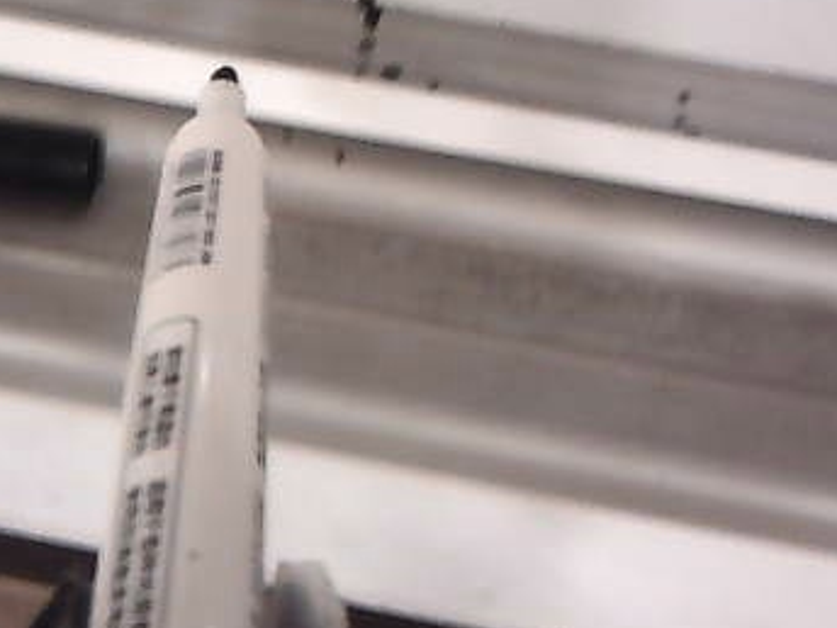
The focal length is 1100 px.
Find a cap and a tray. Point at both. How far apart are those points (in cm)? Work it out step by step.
Cap: pixel (15, 154), depth ~ 21.7 cm
Tray: pixel (580, 300), depth ~ 21.5 cm
Gap in the image plane ~ 11.4 cm
Depth gap = 21.7 - 21.5 = 0.2 cm
Distance = sqrt(gap in the image plane**2 + depth gap**2) = sqrt(11.4**2 + 0.2**2) = 11.4 cm
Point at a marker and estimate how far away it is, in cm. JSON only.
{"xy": [183, 424], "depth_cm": 10.4}
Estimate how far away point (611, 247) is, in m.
0.223
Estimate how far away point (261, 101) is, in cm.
22.7
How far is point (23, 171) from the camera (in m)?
0.216
